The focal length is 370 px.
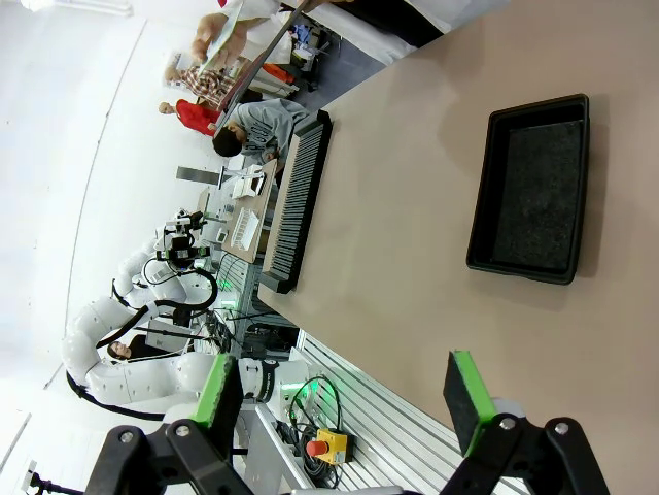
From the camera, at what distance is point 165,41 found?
459.1 cm

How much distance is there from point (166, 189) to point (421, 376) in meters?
5.402

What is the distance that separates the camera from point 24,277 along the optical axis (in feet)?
13.332

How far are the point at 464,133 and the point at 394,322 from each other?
0.294 meters

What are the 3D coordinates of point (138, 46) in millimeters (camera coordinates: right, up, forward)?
(-2915, 3148, 4409)

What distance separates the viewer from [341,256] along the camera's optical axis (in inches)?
29.25

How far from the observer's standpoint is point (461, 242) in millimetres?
450

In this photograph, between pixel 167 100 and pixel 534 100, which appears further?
pixel 167 100

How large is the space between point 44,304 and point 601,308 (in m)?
6.090

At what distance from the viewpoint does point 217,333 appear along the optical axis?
238.0 cm

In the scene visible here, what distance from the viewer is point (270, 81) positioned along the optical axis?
4347 mm

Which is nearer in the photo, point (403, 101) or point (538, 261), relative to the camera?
point (538, 261)

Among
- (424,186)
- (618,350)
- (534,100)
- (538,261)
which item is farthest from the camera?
(424,186)

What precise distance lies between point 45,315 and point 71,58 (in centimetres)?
382.9

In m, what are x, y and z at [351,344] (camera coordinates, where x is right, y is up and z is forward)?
(0.035, -0.156, 0.639)

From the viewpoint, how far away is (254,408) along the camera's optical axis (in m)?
1.278

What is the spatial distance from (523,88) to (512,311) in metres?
0.275

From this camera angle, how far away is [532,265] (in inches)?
13.19

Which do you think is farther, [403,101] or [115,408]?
[115,408]

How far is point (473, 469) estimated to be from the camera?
3.87 inches

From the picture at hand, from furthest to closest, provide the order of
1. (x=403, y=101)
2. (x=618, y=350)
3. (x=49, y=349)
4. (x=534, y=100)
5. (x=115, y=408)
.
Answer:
(x=49, y=349) → (x=115, y=408) → (x=403, y=101) → (x=534, y=100) → (x=618, y=350)

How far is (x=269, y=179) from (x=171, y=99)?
3967 mm

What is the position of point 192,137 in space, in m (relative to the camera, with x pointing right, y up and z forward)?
(-2.108, 1.782, 5.113)
